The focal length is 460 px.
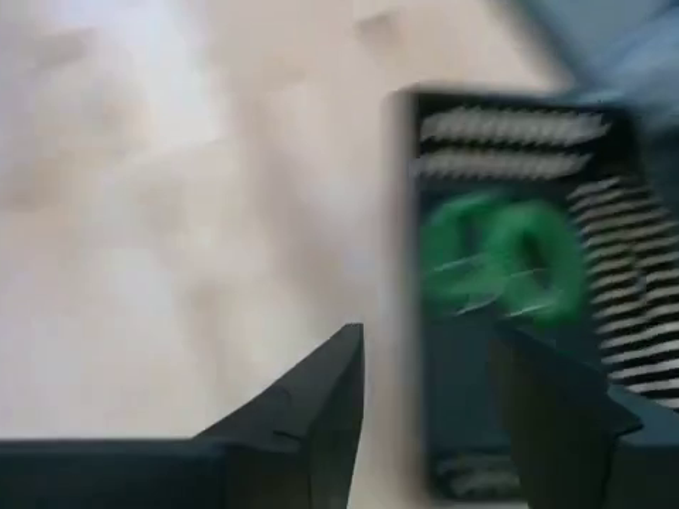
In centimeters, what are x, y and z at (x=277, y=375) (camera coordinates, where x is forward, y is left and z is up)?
(19.3, 2.5, -5.0)

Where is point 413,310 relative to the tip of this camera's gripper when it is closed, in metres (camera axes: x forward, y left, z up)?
(0.095, -0.014, -0.005)

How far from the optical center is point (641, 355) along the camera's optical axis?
0.173m

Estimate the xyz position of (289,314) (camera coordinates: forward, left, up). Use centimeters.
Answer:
(20.3, 2.2, -2.6)

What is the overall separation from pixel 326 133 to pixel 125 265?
115mm

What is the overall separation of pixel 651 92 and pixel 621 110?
38.3cm

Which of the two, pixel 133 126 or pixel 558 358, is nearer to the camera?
pixel 558 358

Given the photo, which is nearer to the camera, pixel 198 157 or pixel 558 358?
pixel 558 358

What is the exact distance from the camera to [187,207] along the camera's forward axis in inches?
8.77

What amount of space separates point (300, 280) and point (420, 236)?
59 mm

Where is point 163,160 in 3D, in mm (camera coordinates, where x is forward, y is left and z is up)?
(232, 86, 46)

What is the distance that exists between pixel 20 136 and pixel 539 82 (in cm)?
27.6

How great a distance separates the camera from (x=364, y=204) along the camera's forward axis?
0.225m

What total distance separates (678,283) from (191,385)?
196 millimetres

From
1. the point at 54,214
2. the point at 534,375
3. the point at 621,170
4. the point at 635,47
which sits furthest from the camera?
the point at 635,47

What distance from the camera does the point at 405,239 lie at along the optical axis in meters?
0.217

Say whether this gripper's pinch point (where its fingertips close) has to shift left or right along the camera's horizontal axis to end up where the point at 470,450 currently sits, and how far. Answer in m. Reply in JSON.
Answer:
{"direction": "right", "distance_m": 0.034}

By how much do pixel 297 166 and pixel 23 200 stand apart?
0.415 ft

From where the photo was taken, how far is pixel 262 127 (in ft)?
0.792

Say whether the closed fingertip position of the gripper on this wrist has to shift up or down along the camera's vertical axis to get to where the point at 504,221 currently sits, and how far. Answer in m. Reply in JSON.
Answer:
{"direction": "up", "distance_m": 0.036}

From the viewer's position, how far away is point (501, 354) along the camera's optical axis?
9.2 cm

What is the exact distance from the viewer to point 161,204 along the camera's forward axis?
22.3cm

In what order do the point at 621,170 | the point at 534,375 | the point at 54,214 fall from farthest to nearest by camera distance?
1. the point at 54,214
2. the point at 621,170
3. the point at 534,375

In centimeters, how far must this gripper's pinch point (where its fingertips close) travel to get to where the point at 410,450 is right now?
9.5

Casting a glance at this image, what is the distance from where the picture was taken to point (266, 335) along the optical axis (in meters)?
0.200

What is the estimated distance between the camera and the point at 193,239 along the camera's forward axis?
21.7cm

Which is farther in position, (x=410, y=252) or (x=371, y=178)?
(x=371, y=178)
